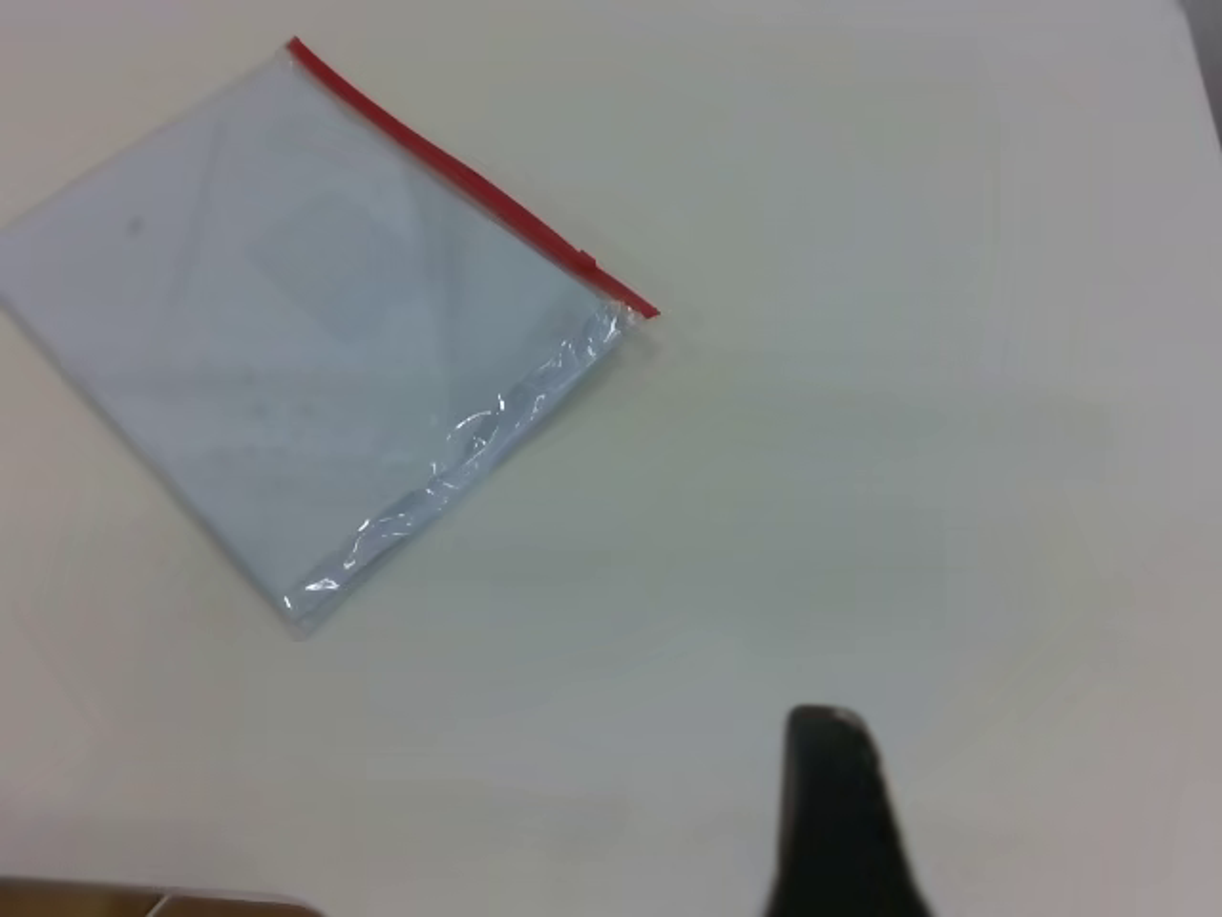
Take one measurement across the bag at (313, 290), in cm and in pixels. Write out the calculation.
True span ≈ 23.2 cm
Opposite edges: (138, 448), (456, 162)
Span in the image = √((456 − 138)² + (448 − 162)²) = 428 px
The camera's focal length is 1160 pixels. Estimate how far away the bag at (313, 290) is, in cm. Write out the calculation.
Distance = focal length × true span ÷ span in the image = 1160 × 23.2 ÷ 428 = 62.9 cm
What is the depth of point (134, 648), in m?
0.530
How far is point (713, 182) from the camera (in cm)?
64.2
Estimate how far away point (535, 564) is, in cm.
53.7
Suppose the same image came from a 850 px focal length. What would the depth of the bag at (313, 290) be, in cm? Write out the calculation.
Distance = focal length × true span ÷ span in the image = 850 × 23.2 ÷ 428 = 46.1 cm
